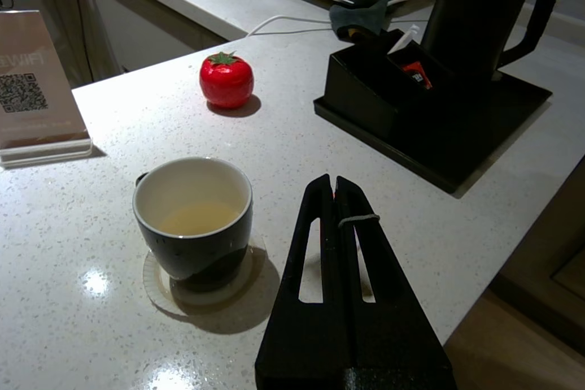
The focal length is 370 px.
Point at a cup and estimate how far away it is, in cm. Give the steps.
Position in the image: (196, 181)
Edge pixels: (192, 157), (192, 290)
Span in the image = 290 − 157 = 133 px
True span ≈ 11.6 cm
Distance from the camera = focal length × true span / span in the image = 370 × 11.6 / 133 = 32.3 cm
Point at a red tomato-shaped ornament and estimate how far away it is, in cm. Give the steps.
Position in the image: (226, 74)
Edge pixels: (226, 53), (226, 108)
Span in the image = 108 − 53 = 55 px
True span ≈ 7.5 cm
Distance from the camera = focal length × true span / span in the image = 370 × 7.5 / 55 = 50.5 cm
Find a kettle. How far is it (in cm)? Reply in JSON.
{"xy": [470, 24], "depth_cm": 52.5}
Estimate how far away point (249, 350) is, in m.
0.310
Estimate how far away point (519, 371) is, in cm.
111.8
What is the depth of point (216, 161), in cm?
31.5
